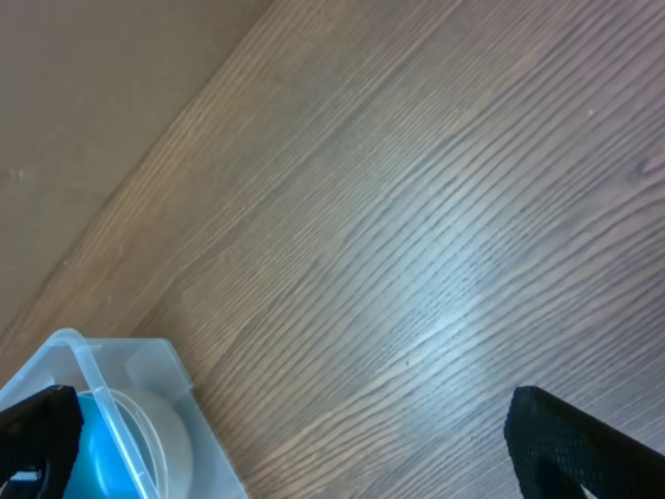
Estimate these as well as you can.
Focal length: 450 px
Of the two, the spot at pixel <338, 187> and the spot at pixel <502, 401>, the farther is the spot at pixel <338, 187>.
How much farther the spot at pixel <276, 197> is than the spot at pixel <543, 409> from the camera: 386 mm.
The camera sees the spot at pixel <647, 180> at a depth of 357 mm.
Along the camera's viewing axis, the spot at pixel <130, 415> is 387 mm out.
The photo places the spot at pixel <222, 262> at a depth of 492 mm.
